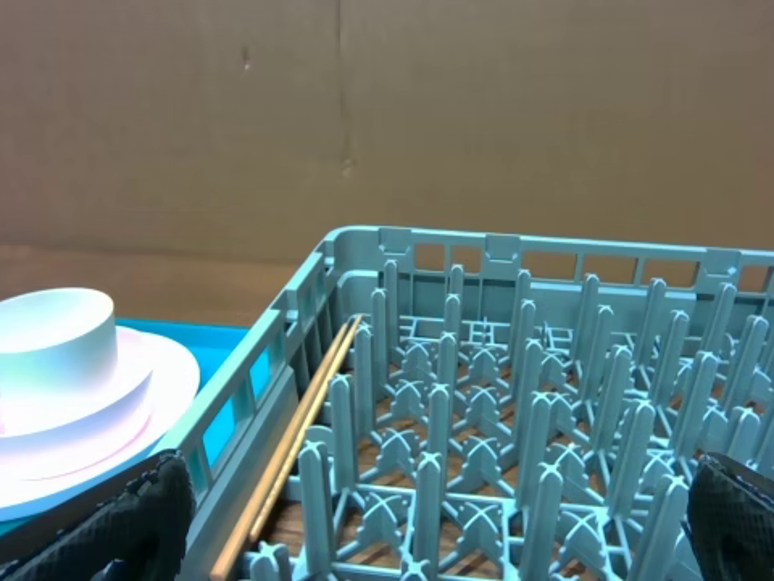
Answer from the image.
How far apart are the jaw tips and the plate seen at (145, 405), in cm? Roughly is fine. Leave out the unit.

31

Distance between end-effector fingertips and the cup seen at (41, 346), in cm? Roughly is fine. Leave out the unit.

29

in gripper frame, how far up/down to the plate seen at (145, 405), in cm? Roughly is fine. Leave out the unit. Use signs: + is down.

14

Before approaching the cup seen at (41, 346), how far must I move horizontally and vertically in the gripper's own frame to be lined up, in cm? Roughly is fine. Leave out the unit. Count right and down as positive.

-22, 8

